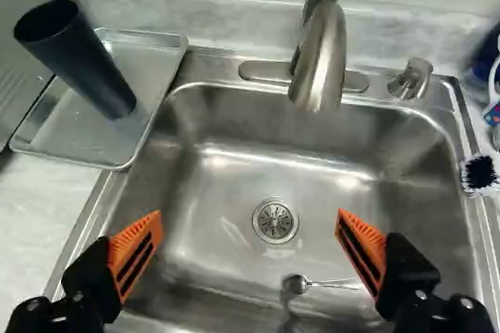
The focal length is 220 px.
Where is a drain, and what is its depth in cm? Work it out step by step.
Position in the image: (275, 221)
Edges: (257, 207), (291, 238)
Apparent size = √((291 − 257)² + (238 − 207)²) = 46 px
Real size ≈ 11.0 cm
Distance from the camera = focal length × real size ÷ apparent size = 220 × 11.0 ÷ 46 = 52.6 cm
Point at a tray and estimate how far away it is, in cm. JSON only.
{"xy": [76, 134], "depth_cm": 40.2}
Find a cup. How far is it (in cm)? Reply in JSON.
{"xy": [81, 64], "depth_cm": 30.6}
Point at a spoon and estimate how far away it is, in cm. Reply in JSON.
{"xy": [296, 284], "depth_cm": 48.7}
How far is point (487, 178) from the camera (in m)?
0.307
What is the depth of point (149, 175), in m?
0.418
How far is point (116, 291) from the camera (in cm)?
12.0
